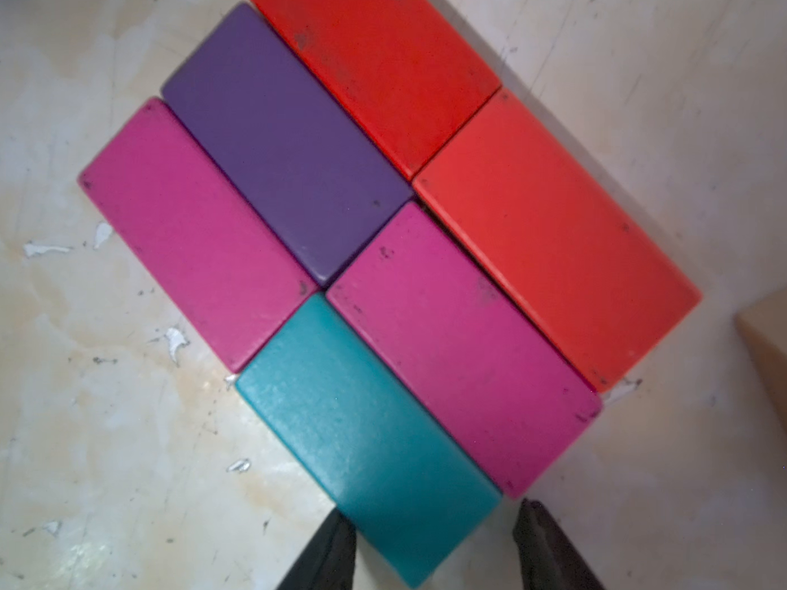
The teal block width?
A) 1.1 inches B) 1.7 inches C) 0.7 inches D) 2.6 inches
A)
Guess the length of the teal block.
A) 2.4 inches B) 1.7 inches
A)
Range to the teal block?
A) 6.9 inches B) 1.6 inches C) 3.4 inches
C)
